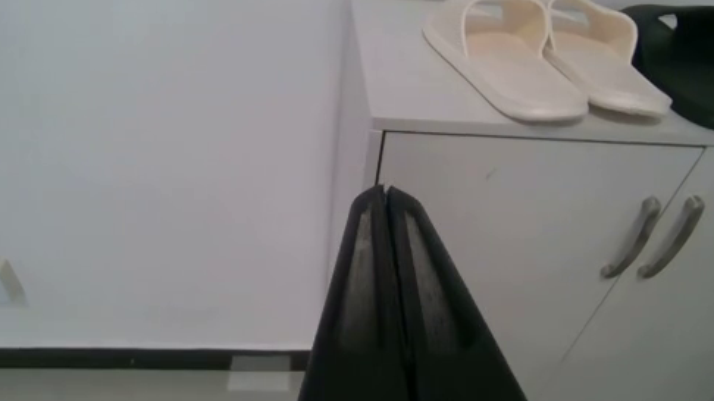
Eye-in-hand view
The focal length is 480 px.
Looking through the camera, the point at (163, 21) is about 22.5 in away.
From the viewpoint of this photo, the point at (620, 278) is 18.3 in away.
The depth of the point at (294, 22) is 23.0 in.
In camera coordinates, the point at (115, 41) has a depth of 22.7 in.
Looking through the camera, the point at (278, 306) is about 34.5 in away.
